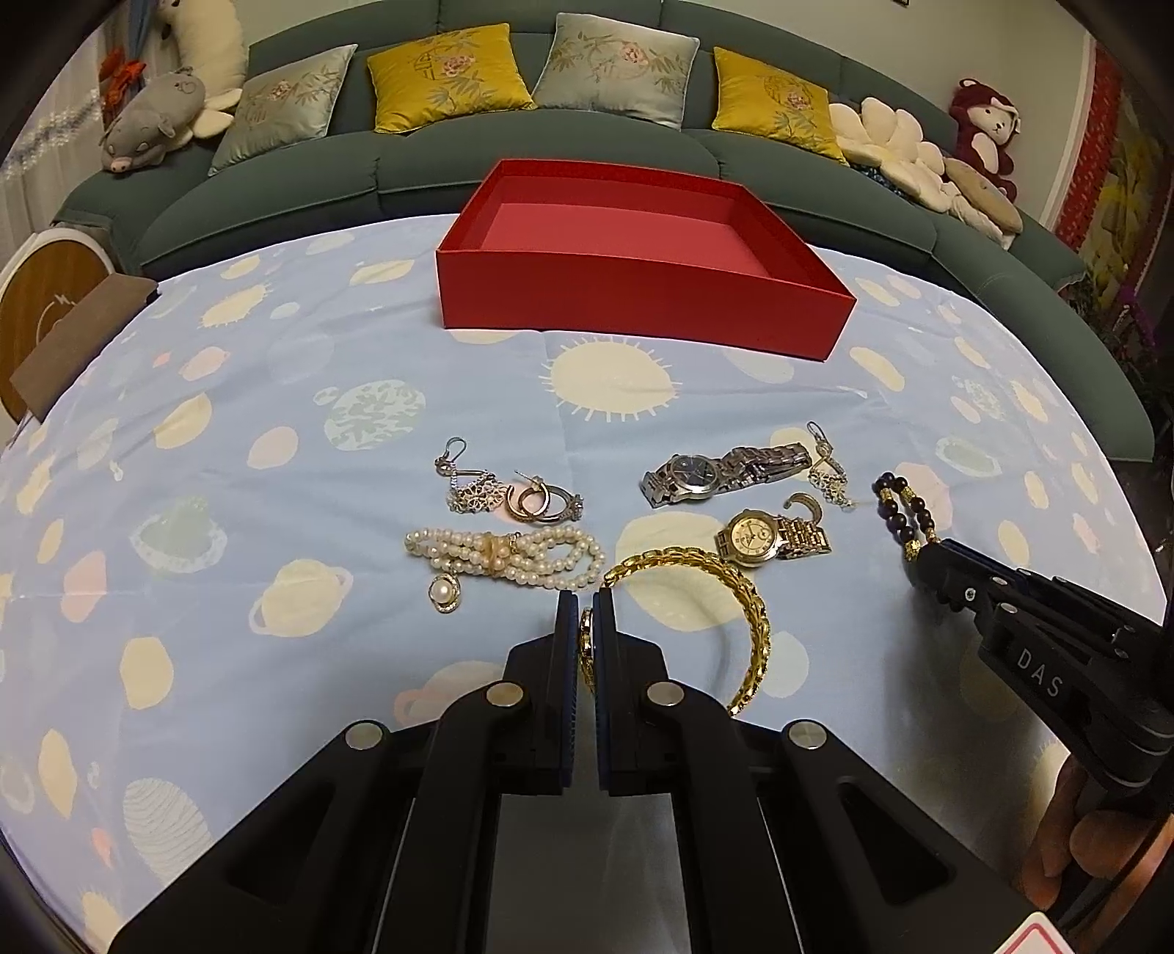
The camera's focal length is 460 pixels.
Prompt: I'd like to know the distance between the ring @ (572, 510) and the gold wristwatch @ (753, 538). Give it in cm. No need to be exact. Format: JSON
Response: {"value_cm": 7}

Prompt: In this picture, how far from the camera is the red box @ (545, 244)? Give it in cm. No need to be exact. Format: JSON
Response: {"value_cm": 32}

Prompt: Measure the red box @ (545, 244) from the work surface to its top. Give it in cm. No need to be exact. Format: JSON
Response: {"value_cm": 5}

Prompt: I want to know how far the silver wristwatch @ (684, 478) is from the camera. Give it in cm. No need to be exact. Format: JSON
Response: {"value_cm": 18}

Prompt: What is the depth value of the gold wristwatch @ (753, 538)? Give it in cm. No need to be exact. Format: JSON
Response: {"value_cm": 16}

